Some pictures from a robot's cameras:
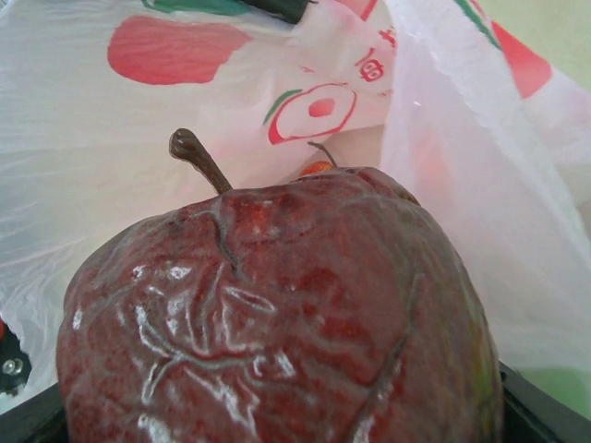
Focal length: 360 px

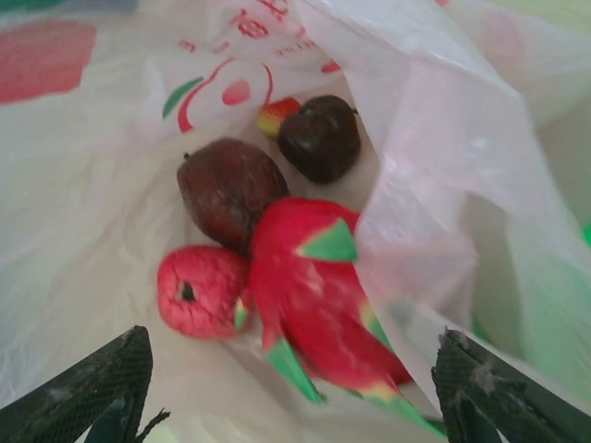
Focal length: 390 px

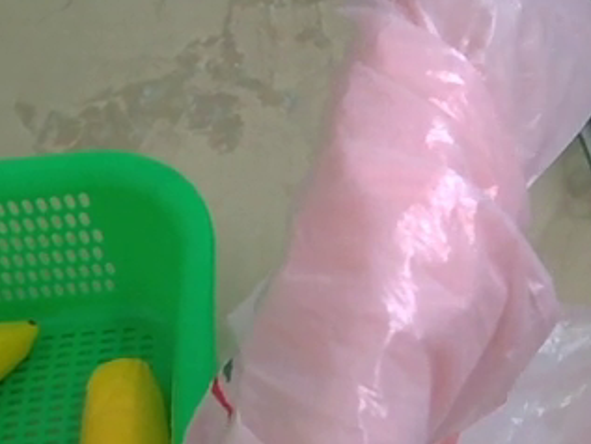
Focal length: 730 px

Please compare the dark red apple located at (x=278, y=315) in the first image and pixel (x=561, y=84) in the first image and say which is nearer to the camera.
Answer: The dark red apple located at (x=278, y=315) in the first image
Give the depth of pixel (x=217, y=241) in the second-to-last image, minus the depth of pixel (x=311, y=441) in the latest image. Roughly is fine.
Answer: 20 centimeters
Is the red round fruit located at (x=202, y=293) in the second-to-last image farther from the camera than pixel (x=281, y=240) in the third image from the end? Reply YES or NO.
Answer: YES
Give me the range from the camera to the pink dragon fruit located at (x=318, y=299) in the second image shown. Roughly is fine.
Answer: 18 centimeters
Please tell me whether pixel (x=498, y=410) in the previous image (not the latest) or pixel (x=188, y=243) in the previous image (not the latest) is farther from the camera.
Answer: Pixel (x=188, y=243) in the previous image (not the latest)
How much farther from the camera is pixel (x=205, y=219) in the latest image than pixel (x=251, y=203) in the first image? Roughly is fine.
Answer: 27 centimeters
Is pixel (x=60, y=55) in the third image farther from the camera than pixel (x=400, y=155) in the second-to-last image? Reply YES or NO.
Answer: YES
